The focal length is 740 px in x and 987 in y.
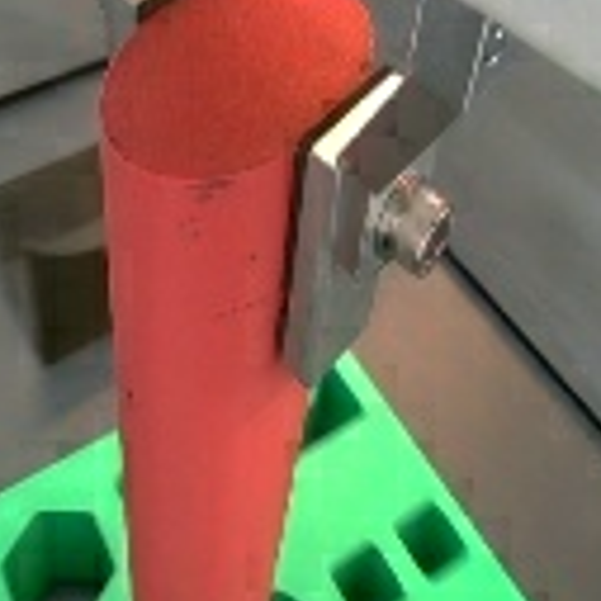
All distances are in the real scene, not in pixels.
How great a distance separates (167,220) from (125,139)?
1.2 cm

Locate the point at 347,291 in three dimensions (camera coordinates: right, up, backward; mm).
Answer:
(8, 1, -137)

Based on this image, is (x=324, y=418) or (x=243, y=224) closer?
(x=243, y=224)

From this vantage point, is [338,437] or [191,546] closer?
[191,546]

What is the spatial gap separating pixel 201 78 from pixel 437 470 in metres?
0.351

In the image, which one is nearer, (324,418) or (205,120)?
(205,120)

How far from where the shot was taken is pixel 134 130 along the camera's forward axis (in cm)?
12.6

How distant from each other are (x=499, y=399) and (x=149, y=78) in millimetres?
397

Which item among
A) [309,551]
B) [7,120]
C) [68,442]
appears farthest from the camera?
[7,120]

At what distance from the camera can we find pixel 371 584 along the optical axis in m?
0.367

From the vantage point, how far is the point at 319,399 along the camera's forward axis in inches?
17.23

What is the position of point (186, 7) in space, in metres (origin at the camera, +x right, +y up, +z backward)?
(-0.022, 0.042, -0.144)

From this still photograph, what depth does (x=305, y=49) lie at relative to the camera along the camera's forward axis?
0.139 m

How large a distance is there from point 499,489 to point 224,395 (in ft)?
1.105

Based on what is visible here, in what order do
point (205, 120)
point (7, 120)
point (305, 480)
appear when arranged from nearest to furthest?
point (205, 120) → point (305, 480) → point (7, 120)

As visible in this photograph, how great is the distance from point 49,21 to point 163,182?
0.567m

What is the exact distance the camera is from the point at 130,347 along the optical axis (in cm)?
14.7

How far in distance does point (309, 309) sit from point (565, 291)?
412mm

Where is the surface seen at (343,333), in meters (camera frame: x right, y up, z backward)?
(0.008, -0.005, -0.141)

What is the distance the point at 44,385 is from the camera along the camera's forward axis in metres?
0.451

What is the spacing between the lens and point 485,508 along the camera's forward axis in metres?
0.441

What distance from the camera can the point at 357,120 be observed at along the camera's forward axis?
0.126 meters

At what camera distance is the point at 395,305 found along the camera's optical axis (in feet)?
1.735
